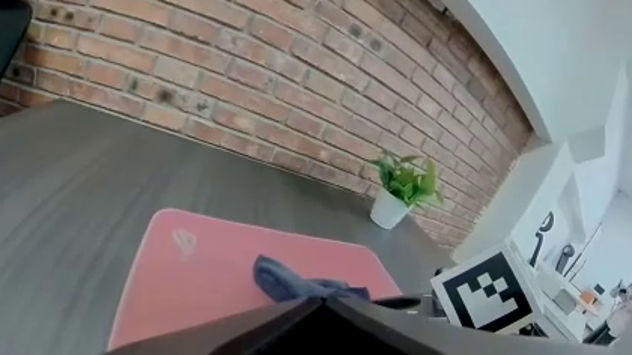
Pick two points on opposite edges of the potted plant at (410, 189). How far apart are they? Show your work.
True size: about 15.2 cm
Opposite edges: (383, 189), (439, 191)
Size in pixels = sqrt((439 - 383)^2 + (191 - 189)^2) = 56 px
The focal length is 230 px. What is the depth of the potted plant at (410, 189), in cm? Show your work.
Distance = focal length * true size / size in pixels = 230 * 15.2 / 56 = 62.4 cm
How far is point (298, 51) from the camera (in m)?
0.53
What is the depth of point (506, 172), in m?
1.04
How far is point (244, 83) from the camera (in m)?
0.53
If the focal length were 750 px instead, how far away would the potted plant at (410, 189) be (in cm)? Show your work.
Distance = focal length * true size / size in pixels = 750 * 15.2 / 56 = 203.6 cm
